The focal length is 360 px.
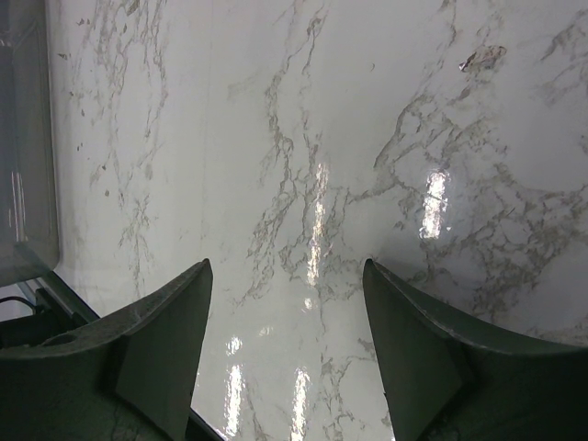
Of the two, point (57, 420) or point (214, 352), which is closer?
point (57, 420)

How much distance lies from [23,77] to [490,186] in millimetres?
603

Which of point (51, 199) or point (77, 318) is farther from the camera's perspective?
point (51, 199)

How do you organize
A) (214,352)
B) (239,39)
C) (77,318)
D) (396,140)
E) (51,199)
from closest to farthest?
(396,140) < (239,39) < (214,352) < (77,318) < (51,199)

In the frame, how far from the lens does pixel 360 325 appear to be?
0.521 feet

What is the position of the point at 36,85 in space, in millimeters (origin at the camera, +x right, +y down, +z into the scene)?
(-340, -180, 472)

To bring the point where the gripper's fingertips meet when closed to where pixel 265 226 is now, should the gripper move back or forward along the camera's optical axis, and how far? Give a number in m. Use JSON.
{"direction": "forward", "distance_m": 0.048}

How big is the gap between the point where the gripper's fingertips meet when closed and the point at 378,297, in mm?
39

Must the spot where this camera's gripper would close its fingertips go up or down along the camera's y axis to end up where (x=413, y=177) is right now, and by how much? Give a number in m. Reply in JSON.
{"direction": "up", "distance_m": 0.037}

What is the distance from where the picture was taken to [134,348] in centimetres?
7.7

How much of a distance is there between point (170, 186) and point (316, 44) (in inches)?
6.03

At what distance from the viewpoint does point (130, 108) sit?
0.998 feet

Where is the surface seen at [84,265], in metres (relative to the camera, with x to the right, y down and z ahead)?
(-0.239, 0.051, 0.411)

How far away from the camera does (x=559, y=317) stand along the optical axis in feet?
0.36

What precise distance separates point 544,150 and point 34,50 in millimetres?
589

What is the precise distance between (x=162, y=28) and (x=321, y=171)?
18.4cm

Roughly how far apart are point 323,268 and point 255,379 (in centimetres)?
9.0

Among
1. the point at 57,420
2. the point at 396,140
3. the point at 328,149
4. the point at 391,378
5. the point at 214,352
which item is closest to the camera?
the point at 57,420

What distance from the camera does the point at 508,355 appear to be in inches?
2.08

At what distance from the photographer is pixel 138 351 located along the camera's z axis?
79 millimetres

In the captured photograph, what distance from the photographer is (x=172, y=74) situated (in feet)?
0.83

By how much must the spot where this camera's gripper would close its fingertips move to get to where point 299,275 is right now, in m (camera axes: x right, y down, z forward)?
(0.005, 0.006, 0.033)

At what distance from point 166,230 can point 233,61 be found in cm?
13.4

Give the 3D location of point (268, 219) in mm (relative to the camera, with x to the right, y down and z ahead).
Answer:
(-13, -1, 195)

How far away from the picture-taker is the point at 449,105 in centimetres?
12.7

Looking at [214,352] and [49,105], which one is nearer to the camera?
[214,352]

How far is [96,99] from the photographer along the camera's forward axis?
35.3 centimetres
